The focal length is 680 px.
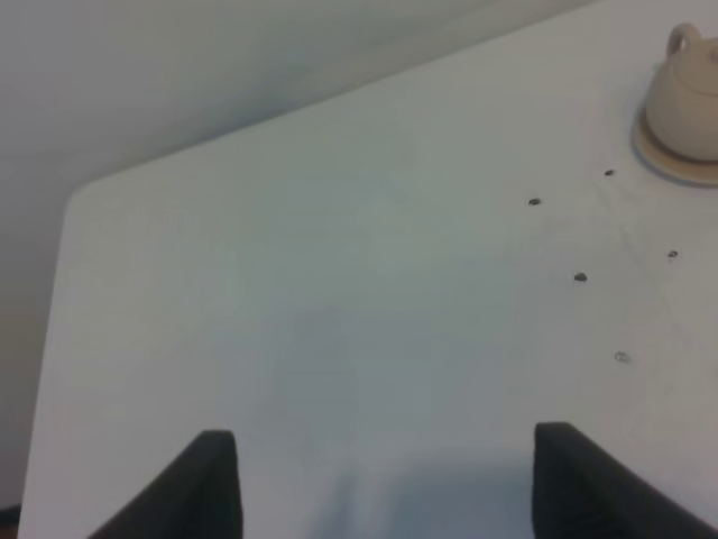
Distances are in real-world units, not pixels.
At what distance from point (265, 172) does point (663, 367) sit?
349 mm

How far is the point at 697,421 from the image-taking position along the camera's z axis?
15.11 inches

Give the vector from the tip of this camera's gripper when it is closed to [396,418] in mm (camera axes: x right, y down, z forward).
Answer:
(16, 60, 301)

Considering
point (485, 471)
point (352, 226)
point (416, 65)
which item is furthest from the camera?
point (416, 65)

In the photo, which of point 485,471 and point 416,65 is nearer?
point 485,471

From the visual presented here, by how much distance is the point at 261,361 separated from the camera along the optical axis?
1.549 ft

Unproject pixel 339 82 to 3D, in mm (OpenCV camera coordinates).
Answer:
(-26, -191, 679)

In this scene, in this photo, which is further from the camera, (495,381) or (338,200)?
(338,200)

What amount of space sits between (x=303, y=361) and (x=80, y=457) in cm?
16.2

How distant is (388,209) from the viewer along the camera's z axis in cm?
52.8

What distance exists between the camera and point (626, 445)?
385 millimetres

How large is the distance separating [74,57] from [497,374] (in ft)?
1.449

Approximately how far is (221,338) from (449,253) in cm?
17.5

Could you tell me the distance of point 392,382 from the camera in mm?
440

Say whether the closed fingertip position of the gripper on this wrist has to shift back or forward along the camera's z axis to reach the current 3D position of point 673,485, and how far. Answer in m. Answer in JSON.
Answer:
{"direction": "forward", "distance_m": 0.244}

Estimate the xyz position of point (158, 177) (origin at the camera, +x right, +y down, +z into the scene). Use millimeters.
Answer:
(-187, -87, 616)

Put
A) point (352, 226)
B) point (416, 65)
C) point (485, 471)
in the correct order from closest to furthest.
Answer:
point (485, 471) < point (352, 226) < point (416, 65)

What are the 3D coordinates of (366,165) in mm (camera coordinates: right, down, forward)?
(0, -90, 562)

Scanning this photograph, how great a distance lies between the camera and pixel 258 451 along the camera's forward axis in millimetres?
433

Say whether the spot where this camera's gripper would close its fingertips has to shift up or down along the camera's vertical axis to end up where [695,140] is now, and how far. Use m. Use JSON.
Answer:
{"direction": "up", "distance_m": 0.117}

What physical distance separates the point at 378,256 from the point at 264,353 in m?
0.109

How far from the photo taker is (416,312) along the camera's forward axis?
46.7cm

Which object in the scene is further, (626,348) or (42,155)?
(42,155)

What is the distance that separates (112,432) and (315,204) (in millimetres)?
225

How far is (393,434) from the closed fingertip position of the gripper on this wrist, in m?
0.304

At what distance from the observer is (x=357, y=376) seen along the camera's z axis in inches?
17.65

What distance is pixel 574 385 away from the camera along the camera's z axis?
41.2 cm
